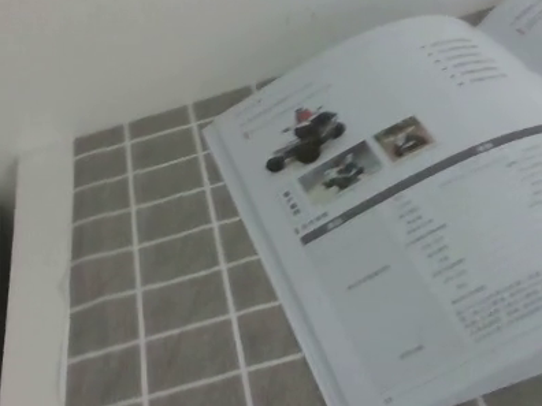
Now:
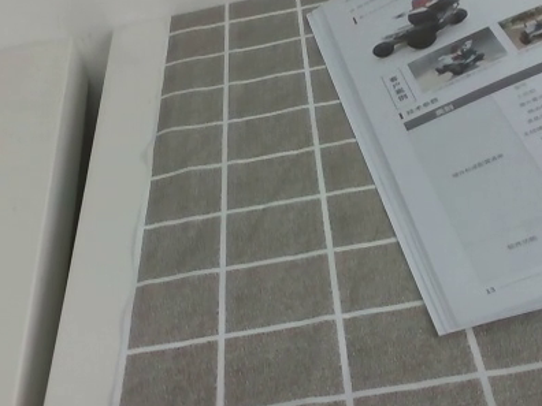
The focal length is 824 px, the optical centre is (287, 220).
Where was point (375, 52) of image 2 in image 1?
[268, 167]
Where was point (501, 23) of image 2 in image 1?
[376, 137]
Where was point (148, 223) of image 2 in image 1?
[71, 357]
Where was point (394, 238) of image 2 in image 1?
[301, 353]
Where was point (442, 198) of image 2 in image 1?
[339, 311]
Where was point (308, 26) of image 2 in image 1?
[204, 142]
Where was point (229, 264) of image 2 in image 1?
[151, 392]
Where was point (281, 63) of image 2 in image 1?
[183, 182]
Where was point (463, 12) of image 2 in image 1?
[342, 126]
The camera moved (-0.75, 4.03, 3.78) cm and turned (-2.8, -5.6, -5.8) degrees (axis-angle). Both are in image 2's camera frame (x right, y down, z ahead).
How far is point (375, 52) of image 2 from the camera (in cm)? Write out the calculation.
In image 1: (268, 167)
Lens distortion: small
Corrected for the turn = (268, 167) rotated by (2.8, 5.6, 5.8) degrees = (356, 129)
Disparity in y = 129 - 52 = 77 px
Pixels from centre = 129 - 220 = -91 px
Depth = (focal length * move down - pixels from centre * move ahead) / disparity = (824 * 4.03 - (-91) * 3.78) / 77 = (3320.72 - (-343.98)) / 77 = 3664.7 / 77 = 47.6 cm
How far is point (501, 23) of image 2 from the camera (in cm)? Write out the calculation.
In image 1: (376, 137)
Lens distortion: small
Corrected for the turn = (376, 137) rotated by (2.8, 5.6, 5.8) degrees = (470, 108)
Disparity in y = 108 - 23 = 85 px
Pixels from centre = 108 - 220 = -112 px
Depth = (focal length * move down - pixels from centre * move ahead) / disparity = (824 * 4.03 - (-112) * 3.78) / 85 = (3320.72 - (-423.36)) / 85 = 3744.08 / 85 = 44.0 cm
